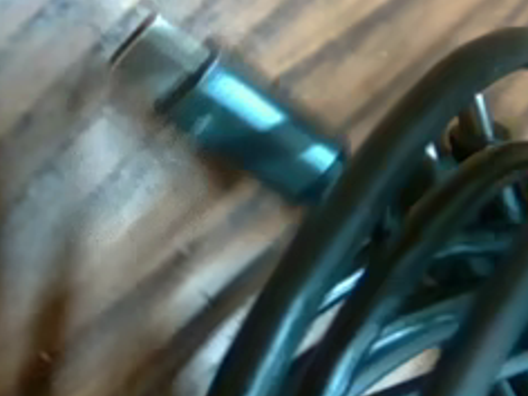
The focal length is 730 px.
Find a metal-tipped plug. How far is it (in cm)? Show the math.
Location: (244, 124)
Edge pixels: (199, 146), (259, 74)
Apparent span = √((259 − 199)² + (146 − 74)²) = 94 px
Actual span ≈ 1.3 cm
Distance from the camera = focal length × actual span / apparent span = 730 × 1.3 / 94 = 10.1 cm
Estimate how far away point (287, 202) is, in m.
0.108
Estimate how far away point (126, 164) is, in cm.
9.8
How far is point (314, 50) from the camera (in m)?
0.106
